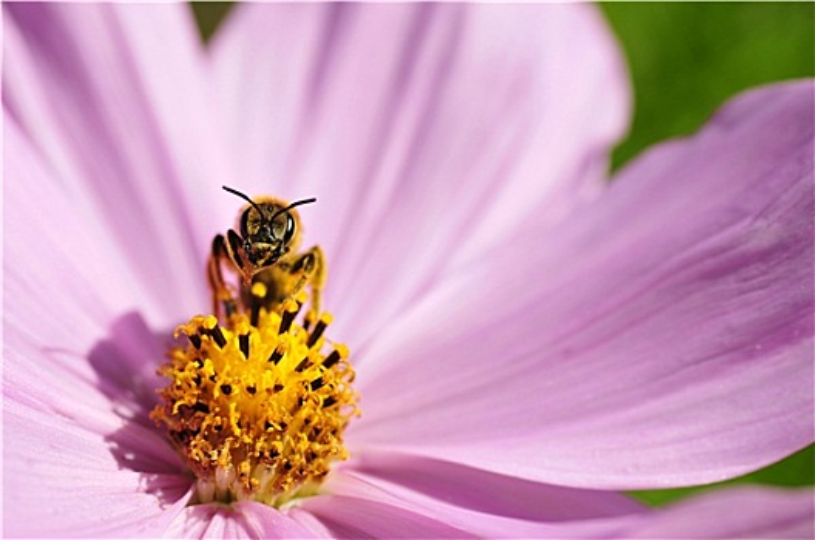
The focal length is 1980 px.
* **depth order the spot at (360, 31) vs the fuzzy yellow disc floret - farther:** spot at (360, 31)
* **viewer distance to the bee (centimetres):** 10.5
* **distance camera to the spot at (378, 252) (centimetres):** 12.4
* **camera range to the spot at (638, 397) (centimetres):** 10.7
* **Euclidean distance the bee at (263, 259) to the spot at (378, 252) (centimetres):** 2.1
